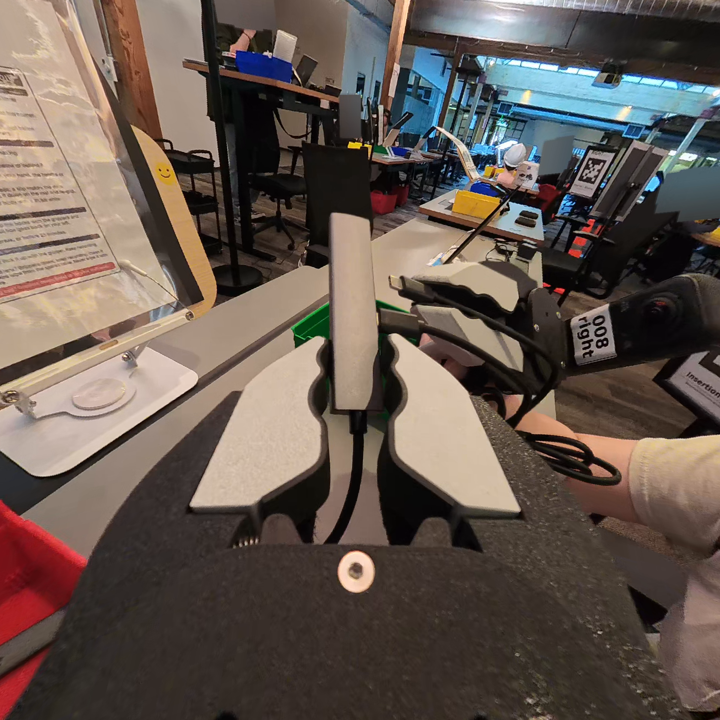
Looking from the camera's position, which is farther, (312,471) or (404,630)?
(312,471)

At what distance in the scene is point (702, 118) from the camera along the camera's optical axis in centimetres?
463.3

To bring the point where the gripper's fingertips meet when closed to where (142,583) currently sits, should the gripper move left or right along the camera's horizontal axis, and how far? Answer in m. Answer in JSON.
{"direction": "left", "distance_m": 0.035}

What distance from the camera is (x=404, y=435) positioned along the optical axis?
0.079 m

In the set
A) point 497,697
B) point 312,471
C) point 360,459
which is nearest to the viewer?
point 497,697

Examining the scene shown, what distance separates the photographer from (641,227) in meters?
1.796

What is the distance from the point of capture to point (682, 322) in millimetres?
171

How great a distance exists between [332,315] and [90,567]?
105 millimetres

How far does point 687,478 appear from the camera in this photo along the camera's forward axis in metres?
0.317

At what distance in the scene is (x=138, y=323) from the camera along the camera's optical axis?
37.3cm

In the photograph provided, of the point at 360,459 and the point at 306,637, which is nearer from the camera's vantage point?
the point at 306,637

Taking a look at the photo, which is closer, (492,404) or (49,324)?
(492,404)

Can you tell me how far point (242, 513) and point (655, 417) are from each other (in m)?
2.579

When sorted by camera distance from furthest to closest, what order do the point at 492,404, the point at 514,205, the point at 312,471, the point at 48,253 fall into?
the point at 514,205 > the point at 48,253 > the point at 492,404 > the point at 312,471

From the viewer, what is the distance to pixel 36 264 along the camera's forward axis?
0.293 meters

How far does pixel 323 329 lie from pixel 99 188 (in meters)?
0.363

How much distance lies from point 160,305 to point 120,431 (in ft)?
0.600

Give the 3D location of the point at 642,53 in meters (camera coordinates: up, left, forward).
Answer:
(4.138, -3.814, 4.083)

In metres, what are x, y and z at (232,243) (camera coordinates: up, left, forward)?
(0.787, 0.861, 2.036)

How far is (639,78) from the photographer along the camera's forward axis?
4.809 m

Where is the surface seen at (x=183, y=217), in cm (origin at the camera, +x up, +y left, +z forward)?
(19.7, 24.4, 41.8)

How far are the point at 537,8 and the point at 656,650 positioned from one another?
22.569 feet

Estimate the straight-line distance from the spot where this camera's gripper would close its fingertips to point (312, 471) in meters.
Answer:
0.082

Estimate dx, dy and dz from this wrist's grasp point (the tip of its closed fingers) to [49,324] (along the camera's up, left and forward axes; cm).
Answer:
(2.7, 31.1, 16.0)

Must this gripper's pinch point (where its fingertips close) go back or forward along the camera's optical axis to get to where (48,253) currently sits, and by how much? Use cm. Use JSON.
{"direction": "forward", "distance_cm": 15.5}

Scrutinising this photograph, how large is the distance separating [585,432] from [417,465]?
2030 millimetres

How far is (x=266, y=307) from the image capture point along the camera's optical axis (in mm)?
729
